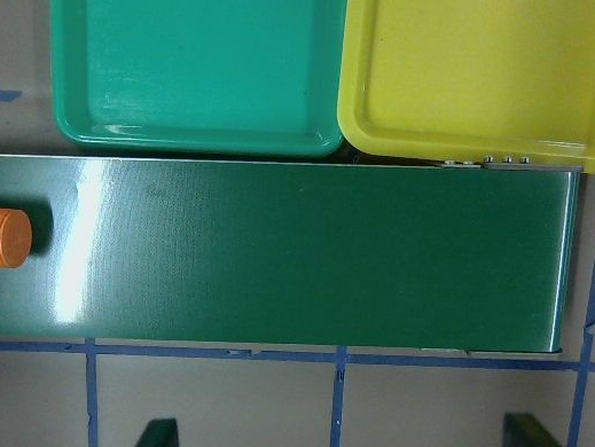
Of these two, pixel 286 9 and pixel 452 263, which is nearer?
pixel 452 263

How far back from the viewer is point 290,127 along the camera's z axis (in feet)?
1.576

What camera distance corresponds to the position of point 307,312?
435 mm

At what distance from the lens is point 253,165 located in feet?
1.375

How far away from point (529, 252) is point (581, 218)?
4.16 inches

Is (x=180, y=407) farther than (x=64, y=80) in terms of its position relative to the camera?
Yes

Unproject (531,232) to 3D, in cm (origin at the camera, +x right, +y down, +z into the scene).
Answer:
(18.6, 0.7, 42.4)

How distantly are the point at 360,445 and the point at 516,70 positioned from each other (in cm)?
38.4

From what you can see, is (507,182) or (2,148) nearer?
(507,182)

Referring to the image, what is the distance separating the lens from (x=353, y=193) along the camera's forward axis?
1.382 ft

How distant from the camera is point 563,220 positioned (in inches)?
16.62

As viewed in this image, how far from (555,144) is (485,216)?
119 mm

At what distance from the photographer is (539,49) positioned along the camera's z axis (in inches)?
18.43

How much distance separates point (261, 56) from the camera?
471mm

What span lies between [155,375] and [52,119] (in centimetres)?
25.8

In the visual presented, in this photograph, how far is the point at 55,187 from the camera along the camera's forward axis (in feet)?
1.400

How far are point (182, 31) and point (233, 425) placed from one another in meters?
0.375

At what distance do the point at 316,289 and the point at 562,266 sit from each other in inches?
7.80

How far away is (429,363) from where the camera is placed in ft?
1.691

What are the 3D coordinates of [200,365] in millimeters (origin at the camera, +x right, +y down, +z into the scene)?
(-95, 138, 517)

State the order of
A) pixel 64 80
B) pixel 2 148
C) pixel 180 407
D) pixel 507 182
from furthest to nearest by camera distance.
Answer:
1. pixel 180 407
2. pixel 2 148
3. pixel 64 80
4. pixel 507 182

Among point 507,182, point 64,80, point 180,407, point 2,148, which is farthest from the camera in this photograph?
point 180,407

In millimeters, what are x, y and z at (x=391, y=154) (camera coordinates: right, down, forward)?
(80, -59, 454)
